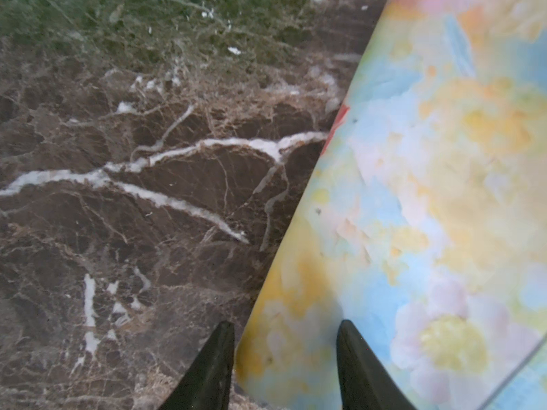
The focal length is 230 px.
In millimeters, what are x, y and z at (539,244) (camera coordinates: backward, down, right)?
(-85, 15, 105)

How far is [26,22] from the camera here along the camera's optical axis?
0.491 feet

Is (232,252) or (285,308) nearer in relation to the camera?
(285,308)

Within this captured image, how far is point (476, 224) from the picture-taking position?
8.9 centimetres

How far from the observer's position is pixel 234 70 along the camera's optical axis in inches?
5.05

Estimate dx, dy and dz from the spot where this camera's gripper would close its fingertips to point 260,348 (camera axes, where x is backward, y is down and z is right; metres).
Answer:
(-0.001, 0.004, -0.009)

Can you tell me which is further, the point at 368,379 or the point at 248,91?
the point at 248,91

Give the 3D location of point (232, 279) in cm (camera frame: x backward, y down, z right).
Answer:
(-12.0, 3.6, -2.1)

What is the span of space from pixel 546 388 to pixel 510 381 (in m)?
0.01

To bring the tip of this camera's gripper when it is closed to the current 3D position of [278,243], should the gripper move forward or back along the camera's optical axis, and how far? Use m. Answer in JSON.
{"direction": "forward", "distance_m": 0.024}

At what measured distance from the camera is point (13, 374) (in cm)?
13.3

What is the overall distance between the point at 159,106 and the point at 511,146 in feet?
0.55

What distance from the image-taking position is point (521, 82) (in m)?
0.09

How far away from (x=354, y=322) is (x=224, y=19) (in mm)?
160

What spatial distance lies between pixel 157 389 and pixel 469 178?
0.17 meters

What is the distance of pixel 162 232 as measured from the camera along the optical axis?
0.417 feet

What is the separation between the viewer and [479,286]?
8.9cm

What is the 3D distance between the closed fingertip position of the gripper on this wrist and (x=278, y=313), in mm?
9

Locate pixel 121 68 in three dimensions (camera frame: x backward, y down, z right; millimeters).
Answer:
(-138, -74, -88)

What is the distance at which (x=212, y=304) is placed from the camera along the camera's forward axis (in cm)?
12.0

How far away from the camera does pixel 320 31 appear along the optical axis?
123 millimetres

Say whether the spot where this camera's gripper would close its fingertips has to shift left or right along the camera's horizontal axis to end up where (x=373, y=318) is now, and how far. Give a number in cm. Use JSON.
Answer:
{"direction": "right", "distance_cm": 3.7}

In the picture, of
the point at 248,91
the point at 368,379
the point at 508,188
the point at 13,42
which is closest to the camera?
the point at 368,379

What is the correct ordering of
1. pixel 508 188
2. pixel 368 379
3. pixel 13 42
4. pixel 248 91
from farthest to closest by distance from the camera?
1. pixel 13 42
2. pixel 248 91
3. pixel 508 188
4. pixel 368 379

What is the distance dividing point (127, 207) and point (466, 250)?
165mm

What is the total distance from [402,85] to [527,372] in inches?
4.66

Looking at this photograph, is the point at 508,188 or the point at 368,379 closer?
the point at 368,379
